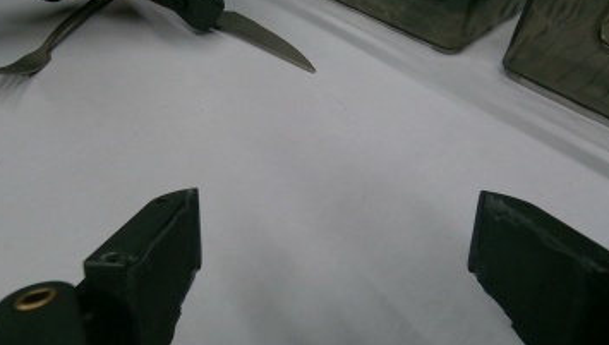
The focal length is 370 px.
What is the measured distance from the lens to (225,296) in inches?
5.26

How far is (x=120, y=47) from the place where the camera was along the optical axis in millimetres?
255

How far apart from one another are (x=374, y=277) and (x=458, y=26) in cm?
15.1

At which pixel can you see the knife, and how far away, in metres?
(266, 42), 0.244 metres

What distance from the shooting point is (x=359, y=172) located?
167mm

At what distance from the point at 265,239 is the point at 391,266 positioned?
0.050 meters

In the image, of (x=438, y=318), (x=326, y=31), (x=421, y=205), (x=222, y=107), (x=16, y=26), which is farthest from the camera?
(x=16, y=26)

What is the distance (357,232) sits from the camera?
14.7 cm

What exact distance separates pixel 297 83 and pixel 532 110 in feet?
0.396

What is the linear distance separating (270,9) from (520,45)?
16.6 cm

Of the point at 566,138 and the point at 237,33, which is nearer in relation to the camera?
the point at 566,138

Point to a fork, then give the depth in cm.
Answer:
(30,57), 25.0 cm

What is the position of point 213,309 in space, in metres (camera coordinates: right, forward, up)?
(-0.032, 0.131, -0.049)

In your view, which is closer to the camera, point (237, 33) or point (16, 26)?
point (237, 33)

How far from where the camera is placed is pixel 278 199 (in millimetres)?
160

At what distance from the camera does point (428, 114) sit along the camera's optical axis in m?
0.188

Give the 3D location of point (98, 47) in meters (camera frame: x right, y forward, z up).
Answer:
(-0.143, 0.258, 0.087)

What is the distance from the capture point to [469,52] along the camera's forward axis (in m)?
0.219

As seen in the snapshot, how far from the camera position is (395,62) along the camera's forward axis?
0.218 metres
